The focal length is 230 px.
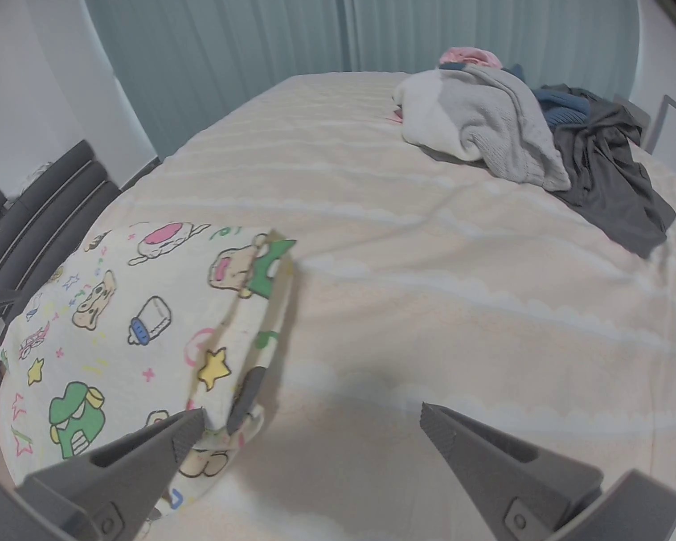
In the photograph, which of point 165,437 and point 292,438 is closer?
point 165,437

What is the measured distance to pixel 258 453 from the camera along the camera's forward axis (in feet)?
0.296

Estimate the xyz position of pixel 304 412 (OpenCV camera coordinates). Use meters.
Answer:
(-0.016, 0.074, 0.106)

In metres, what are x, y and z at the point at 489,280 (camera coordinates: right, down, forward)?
(0.111, 0.005, 0.156)

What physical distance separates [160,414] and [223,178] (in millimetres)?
293

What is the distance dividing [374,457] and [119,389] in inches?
5.84

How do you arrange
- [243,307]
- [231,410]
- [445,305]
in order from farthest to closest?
[445,305], [243,307], [231,410]

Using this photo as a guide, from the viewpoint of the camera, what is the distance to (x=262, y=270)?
4.53 inches

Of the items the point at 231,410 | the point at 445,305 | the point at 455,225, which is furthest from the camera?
the point at 455,225

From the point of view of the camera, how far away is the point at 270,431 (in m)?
0.098

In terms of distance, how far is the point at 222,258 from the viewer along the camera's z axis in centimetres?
11.9

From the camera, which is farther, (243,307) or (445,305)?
(445,305)

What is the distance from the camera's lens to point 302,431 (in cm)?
10.0

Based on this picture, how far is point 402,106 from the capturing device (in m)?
0.328

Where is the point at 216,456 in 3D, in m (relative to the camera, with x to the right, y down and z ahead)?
(-0.057, 0.090, 0.080)

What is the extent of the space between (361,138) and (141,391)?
1.228ft

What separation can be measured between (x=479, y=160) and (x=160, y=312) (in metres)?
0.369

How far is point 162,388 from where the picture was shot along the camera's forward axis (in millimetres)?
88

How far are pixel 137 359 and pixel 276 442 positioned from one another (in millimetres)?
93

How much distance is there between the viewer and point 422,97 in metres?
0.285

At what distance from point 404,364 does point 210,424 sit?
0.344 ft

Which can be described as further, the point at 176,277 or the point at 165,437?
the point at 176,277

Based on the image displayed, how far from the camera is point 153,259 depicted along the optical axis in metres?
0.121
